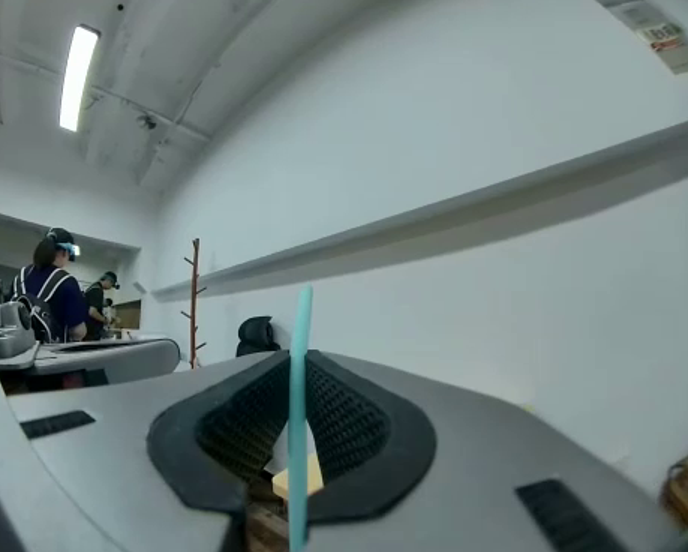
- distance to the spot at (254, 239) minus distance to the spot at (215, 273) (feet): -0.9
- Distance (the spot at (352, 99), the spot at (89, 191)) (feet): 13.5
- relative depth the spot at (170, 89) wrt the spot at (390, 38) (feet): 1.6
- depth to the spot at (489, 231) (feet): 2.8
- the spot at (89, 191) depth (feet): 6.5
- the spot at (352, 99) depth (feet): 3.5
